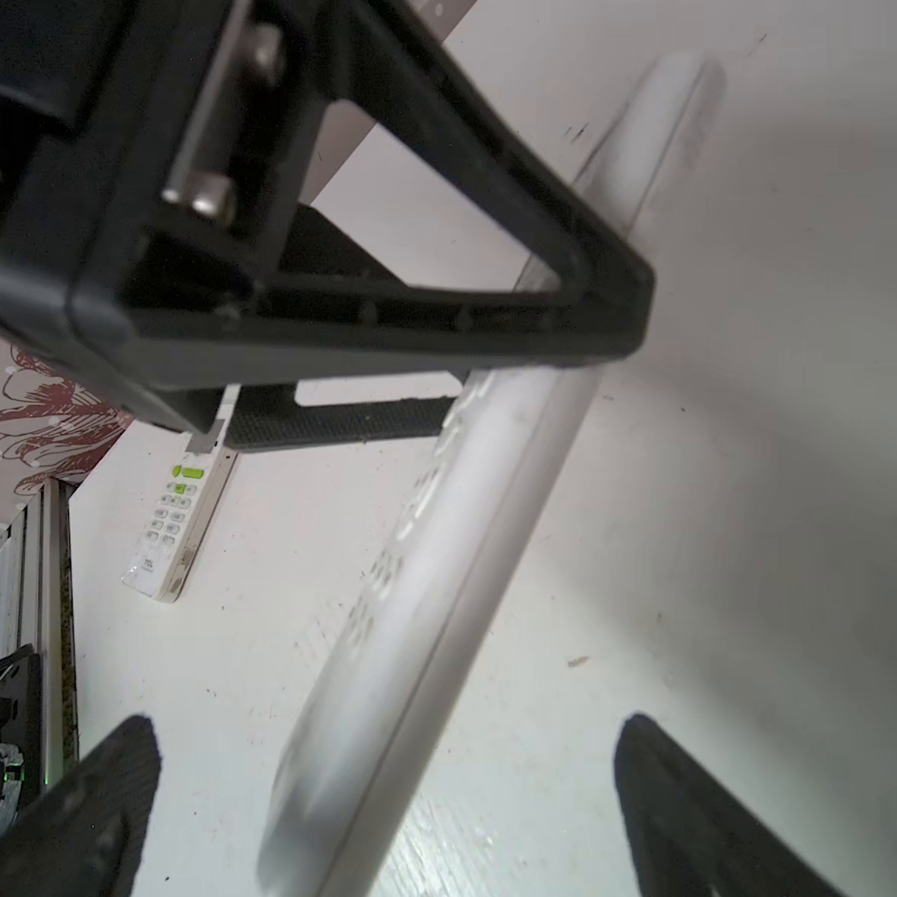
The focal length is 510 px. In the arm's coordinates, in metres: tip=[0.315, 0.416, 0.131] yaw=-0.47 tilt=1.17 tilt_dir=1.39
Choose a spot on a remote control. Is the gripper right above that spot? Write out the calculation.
Remote control: at (448, 552)
Spot straight below the gripper: (574, 778)
Offset right in the picture ≈ 0.024 m, ignoring height (the point only appears left of the landing spot because of the viewpoint)
Offset up in the picture ≈ 0.023 m
Picture right, in the arm's axes = (cos(yaw), sin(yaw)) = (cos(-0.47), sin(-0.47)) = (0.892, -0.453)
Picture up, in the arm's axes = (-sin(yaw), cos(yaw)) = (0.453, 0.892)
Move = offset right × picture right + offset up × picture up = 0.024 × (0.892, -0.453) + 0.023 × (0.453, 0.892) = (0.032, 0.010) m
Goal = tip + move = (0.315, 0.416) + (0.032, 0.010) = (0.347, 0.426) m
Distance to move = √(0.032² + 0.010²) = 0.034 m
Lined up (within 0.02 m)? 0.034 ≥ 0.02, so no
